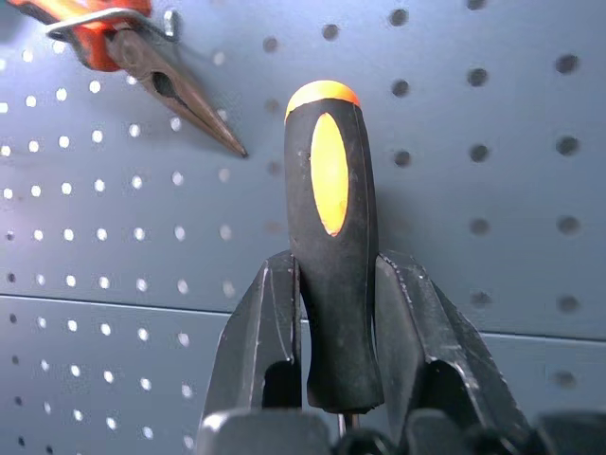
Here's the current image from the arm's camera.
Prompt: Would you say the pegboard at pixel x=492, y=170 sits under 19 centimetres away from the camera?
Response: Yes

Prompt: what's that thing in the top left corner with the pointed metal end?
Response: it's a pair of pliers with orange handles.

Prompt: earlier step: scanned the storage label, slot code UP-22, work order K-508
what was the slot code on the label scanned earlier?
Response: UP-22

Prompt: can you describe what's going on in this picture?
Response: a dark gripper is holding a tool by its black and yellow handle in front of a blue-grey pegboard. a pair of pliers with orange handles hangs from a metal hook on the board. the board is covered in rows of round holes.

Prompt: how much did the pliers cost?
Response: can't tell from the photo

Prompt: Distance of the point at x=396, y=222 from the lens, in cm? Leave out the unit.
Response: 13.2

